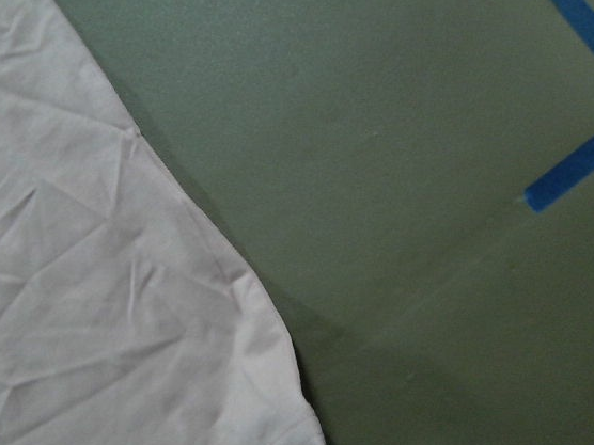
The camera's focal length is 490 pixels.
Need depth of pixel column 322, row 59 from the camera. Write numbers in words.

seven inches

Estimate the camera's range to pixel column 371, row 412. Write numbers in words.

seven inches

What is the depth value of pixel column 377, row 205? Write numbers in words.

seven inches

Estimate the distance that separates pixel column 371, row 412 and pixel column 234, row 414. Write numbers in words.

two inches

